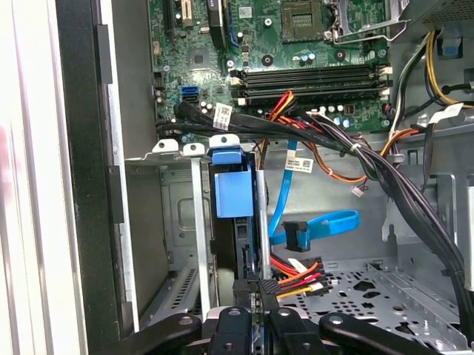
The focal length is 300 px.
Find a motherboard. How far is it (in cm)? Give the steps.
Location: (235, 53)
Endpoints: (153, 65), (387, 65)
Apparent size = 387 - 153 = 234 px
Physical size ≈ 23.7 cm
Distance from the camera = focal length × physical size / apparent size = 300 × 23.7 / 234 = 30.4 cm
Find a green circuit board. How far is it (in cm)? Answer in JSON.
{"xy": [249, 15], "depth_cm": 30.2}
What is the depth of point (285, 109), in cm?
24.3
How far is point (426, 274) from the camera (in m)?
0.266
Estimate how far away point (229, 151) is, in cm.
16.8
